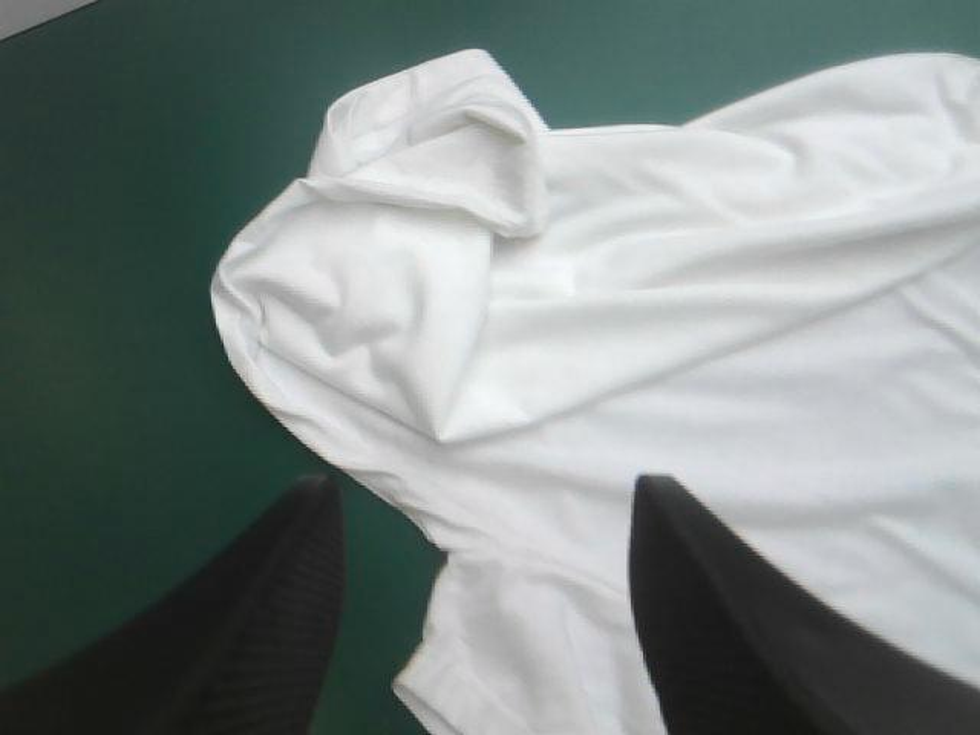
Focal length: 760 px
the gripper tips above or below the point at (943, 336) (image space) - Below.
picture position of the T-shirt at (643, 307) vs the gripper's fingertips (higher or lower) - Higher.
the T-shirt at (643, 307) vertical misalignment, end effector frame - 2 inches down.
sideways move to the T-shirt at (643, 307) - 3 inches to the right.
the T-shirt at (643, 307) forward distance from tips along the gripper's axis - 10 inches.
